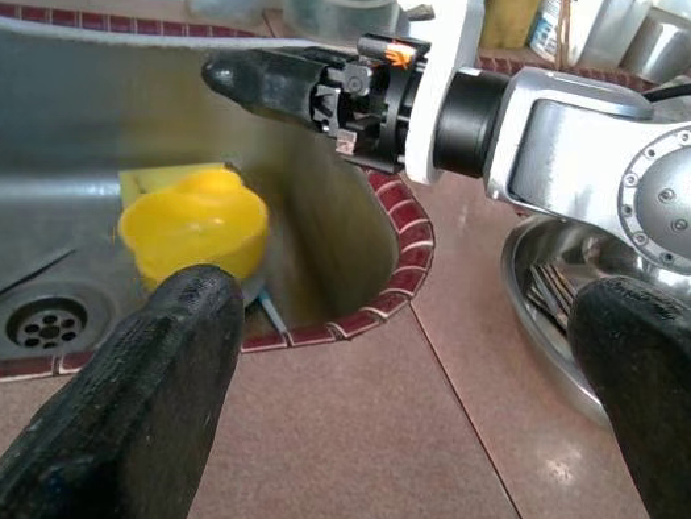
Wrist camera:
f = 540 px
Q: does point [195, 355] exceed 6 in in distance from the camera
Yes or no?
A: no
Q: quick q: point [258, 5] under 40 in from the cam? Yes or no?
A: yes
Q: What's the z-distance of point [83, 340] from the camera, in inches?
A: 15.5 in
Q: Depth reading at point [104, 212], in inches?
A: 18.8 in
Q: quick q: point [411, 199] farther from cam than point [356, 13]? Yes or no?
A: no
